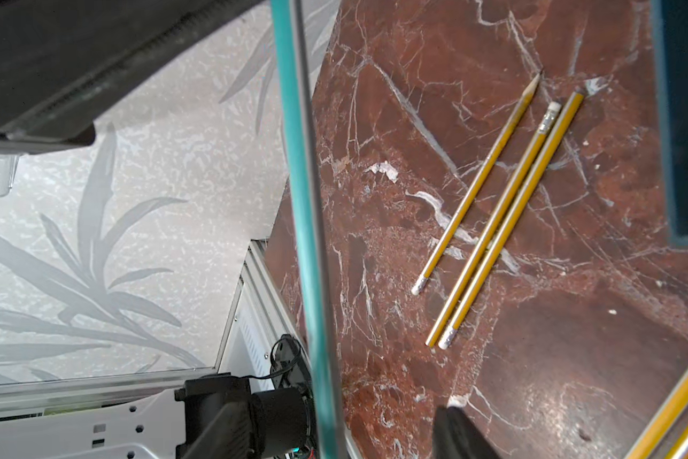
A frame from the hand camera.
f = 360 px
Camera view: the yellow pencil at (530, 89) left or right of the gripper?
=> right
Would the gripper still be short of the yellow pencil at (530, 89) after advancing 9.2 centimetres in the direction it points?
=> yes
